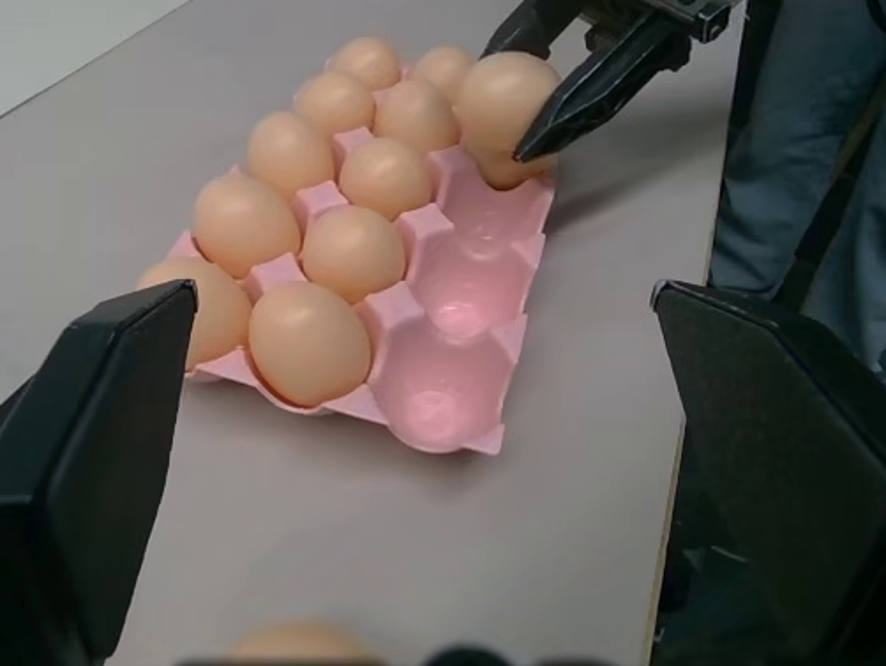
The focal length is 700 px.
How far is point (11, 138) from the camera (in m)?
0.352
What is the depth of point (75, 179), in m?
0.330
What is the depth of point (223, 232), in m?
0.257
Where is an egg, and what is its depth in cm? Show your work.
Location: (311, 347)
Edges: (279, 284), (335, 396)
Apparent span = sqrt((335 - 279)^2 + (396 - 284)^2) = 125 px
True span ≈ 4.0 cm
Depth = focal length * true span / apparent span = 700 * 4.0 / 125 = 22.4 cm
